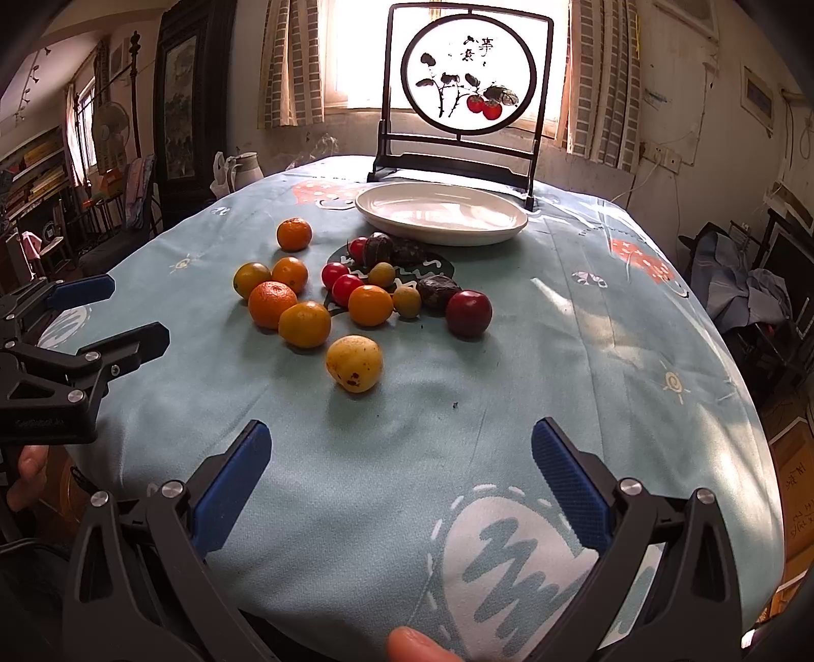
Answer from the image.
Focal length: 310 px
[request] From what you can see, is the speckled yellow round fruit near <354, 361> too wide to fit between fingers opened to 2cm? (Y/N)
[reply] Y
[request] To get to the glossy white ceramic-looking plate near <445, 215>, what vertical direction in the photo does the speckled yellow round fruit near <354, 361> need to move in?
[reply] up
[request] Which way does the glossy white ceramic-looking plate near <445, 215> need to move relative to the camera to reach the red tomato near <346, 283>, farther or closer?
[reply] closer
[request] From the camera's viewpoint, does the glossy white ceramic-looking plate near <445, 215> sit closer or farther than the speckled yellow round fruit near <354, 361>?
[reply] farther
